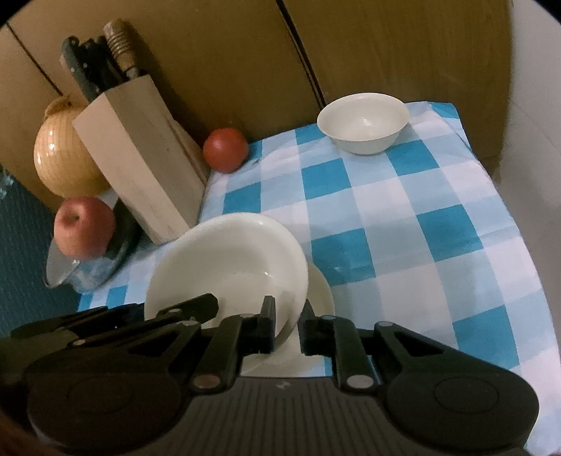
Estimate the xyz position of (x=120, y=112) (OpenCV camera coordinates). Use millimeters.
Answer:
(-180, -145, 222)

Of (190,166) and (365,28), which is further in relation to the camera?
(190,166)

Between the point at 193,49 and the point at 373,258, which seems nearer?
the point at 373,258

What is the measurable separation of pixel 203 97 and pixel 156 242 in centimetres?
22.6

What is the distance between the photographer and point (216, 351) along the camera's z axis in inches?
2.79

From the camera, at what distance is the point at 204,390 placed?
0.053m

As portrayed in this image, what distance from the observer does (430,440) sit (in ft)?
0.109

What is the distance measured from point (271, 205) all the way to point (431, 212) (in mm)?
179

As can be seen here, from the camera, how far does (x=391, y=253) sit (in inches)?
8.79

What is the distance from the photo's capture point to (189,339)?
0.076 m

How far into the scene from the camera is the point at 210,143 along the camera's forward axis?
345 mm

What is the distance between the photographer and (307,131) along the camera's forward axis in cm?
36.9

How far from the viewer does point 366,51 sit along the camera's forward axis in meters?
0.273

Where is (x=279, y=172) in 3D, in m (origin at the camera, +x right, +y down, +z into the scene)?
(-0.004, -0.095, 0.338)

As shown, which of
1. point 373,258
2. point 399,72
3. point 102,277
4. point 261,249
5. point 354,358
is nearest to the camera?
point 354,358

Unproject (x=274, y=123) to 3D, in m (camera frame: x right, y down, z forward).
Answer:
(-0.014, -0.190, 0.385)

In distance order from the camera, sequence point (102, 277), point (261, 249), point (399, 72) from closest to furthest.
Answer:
point (261, 249) < point (399, 72) < point (102, 277)

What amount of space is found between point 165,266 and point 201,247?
0.096 ft

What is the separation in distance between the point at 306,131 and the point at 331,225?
18.4 cm

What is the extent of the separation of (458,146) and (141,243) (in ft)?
1.562

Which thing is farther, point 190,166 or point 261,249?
point 190,166

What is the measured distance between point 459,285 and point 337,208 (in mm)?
146

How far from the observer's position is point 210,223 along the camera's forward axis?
173 millimetres
